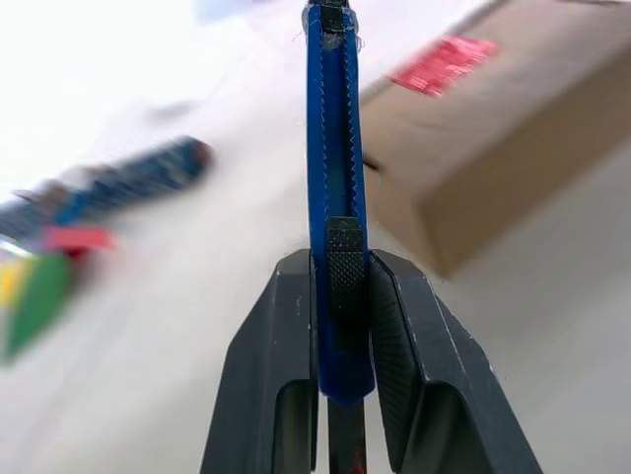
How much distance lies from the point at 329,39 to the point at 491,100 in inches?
4.64

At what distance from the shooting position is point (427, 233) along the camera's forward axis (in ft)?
0.61

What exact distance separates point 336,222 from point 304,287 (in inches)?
0.92

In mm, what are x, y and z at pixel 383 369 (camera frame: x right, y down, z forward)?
(13, 25, 75)

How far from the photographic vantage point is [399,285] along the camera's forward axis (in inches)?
2.91

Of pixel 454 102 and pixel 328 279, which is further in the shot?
pixel 454 102

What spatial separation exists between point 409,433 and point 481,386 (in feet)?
0.05

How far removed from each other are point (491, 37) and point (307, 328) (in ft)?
0.81

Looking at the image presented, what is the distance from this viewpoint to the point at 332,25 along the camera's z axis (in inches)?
4.53

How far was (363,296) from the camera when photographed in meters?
0.09

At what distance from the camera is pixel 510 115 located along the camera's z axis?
18.1 centimetres

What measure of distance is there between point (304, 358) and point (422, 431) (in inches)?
0.90

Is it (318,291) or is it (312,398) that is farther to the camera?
(318,291)

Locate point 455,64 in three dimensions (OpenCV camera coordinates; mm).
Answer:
(86, -105, 232)

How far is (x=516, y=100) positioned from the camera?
0.18m

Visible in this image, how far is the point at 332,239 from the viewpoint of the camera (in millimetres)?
90

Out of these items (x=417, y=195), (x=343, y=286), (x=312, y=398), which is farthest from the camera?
(x=417, y=195)

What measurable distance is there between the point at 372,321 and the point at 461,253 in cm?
13.0

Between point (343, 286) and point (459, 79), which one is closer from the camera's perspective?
point (343, 286)

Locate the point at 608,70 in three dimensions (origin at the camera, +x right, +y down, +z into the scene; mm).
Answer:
(134, -76, 173)

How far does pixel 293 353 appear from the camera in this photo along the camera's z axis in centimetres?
6.0

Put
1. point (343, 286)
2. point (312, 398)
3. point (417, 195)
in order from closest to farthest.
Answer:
point (312, 398) < point (343, 286) < point (417, 195)

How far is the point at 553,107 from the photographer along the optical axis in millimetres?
172
